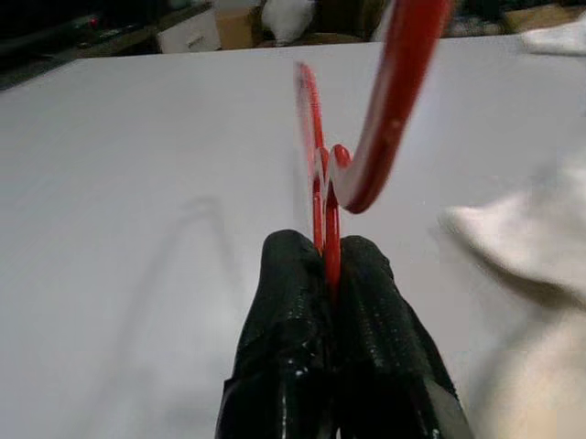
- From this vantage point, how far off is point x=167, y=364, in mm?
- roughly 186 millimeters
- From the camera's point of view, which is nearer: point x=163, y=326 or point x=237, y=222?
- point x=163, y=326
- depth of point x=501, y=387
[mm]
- roughly 144 millimeters
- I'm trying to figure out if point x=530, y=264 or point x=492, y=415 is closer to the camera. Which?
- point x=492, y=415
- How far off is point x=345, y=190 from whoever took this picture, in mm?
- roughly 66 millimeters
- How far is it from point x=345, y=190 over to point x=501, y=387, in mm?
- roughly 126 millimeters
